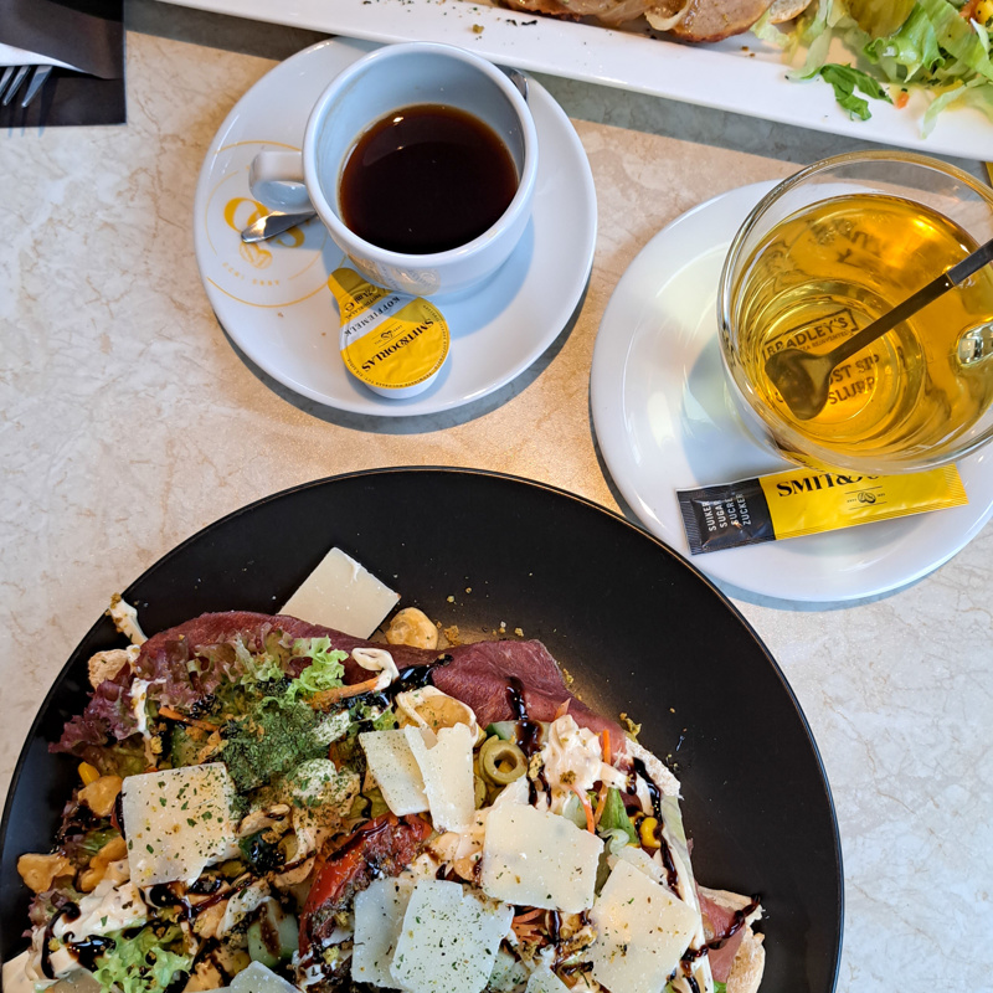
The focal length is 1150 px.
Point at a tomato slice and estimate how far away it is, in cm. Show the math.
Position in the image: (359, 869)
Endpoints: (301, 926), (415, 814)
Apparent span = √((415 − 301)² + (926 − 814)²) = 160 px
Real span ≈ 5.1 cm
Depth = focal length × real span / apparent span = 1150 × 5.1 / 160 = 36.7 cm
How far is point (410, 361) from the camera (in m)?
0.41
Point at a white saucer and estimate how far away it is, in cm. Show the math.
Position in the image: (298, 273)
Endpoints: (197, 221), (581, 292)
Apparent span = √((581 − 197)² + (292 − 221)²) = 391 px
Real span ≈ 14.4 cm
Depth = focal length × real span / apparent span = 1150 × 14.4 / 391 = 42.4 cm
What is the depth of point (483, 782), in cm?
38.3
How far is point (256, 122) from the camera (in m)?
0.43
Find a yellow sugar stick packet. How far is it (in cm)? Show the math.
Position in the image: (808, 505)
Endpoints: (684, 520), (962, 485)
Apparent span = √((962 − 684)² + (520 − 485)²) = 280 px
Real span ≈ 9.9 cm
Depth = focal length × real span / apparent span = 1150 × 9.9 / 280 = 40.7 cm
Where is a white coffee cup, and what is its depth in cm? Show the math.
Position in the image: (371, 107)
Endpoints: (250, 176), (535, 142)
Apparent span = √((535 − 250)² + (176 − 142)²) = 287 px
Real span ≈ 9.9 cm
Depth = focal length × real span / apparent span = 1150 × 9.9 / 287 = 39.7 cm
